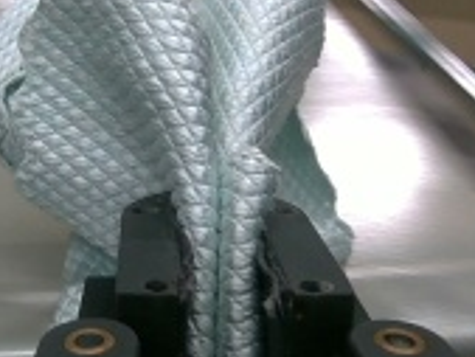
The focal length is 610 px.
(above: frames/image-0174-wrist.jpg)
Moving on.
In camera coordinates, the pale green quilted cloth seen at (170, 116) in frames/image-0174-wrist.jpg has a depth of 10.0 cm.
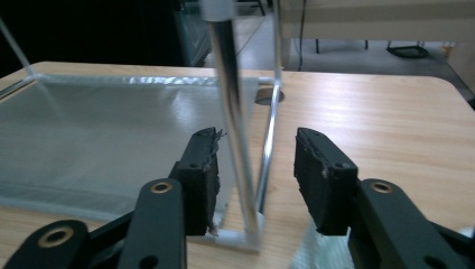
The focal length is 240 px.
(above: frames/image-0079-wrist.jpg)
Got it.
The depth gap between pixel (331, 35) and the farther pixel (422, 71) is 29.8 cm.
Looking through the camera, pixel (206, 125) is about 31.4 cm away.
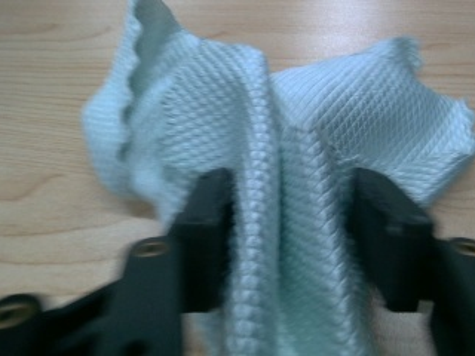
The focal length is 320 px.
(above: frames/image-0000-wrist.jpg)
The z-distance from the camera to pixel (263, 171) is 8.3 cm.
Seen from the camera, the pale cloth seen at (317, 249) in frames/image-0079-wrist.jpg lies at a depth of 18.1 cm.
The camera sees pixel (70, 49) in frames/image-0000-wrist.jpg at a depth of 17.9 cm.
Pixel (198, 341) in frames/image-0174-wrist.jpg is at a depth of 8.6 cm.
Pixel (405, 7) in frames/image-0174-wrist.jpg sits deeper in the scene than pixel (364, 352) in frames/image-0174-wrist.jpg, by 148.3 cm.
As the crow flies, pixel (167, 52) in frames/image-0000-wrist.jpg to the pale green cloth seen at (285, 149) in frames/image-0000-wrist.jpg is 5.8 cm.
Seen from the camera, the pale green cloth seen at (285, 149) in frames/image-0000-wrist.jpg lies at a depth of 8.8 cm.
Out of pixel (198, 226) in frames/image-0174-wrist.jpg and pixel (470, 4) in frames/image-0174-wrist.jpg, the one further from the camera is pixel (470, 4) in frames/image-0174-wrist.jpg.
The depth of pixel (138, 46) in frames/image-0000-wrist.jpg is 10.9 cm.
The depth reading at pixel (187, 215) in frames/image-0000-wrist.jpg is 7.1 cm.
